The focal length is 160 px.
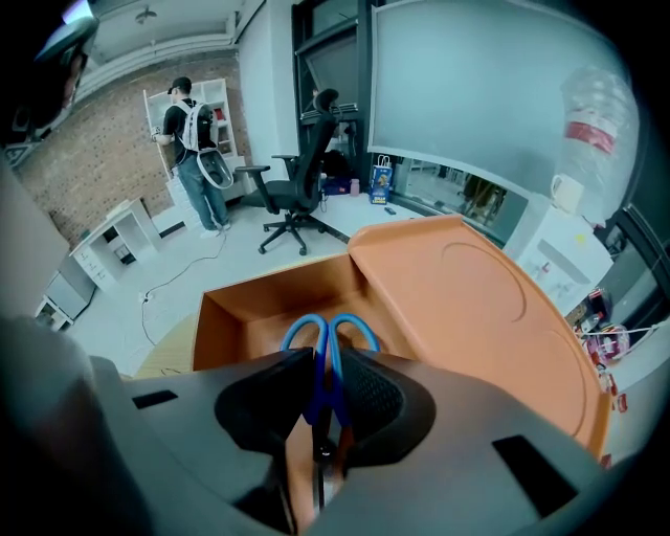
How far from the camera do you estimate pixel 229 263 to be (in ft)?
4.33

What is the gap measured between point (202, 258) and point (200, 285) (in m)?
0.40

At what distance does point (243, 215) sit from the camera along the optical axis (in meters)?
1.95

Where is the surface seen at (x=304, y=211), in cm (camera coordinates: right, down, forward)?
(-21.8, -45.4, 118.7)

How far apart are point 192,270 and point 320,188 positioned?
1439 mm

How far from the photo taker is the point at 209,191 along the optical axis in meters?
1.38

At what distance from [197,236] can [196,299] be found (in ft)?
3.73

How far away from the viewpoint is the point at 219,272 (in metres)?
1.24

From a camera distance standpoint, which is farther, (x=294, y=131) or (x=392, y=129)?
(x=294, y=131)

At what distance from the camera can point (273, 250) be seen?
1.42 meters

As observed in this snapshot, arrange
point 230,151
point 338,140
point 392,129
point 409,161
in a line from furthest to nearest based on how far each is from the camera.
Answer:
1. point 230,151
2. point 338,140
3. point 409,161
4. point 392,129

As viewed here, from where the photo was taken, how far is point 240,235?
1.62m

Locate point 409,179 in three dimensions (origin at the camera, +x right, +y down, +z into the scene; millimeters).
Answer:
(670, -782, 1179)

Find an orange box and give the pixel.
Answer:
[225, 314]

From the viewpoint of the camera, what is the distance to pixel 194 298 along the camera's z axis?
1044 millimetres

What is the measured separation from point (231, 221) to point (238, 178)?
830 mm

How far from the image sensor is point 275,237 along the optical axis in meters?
1.41

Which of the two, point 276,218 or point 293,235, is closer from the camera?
point 293,235
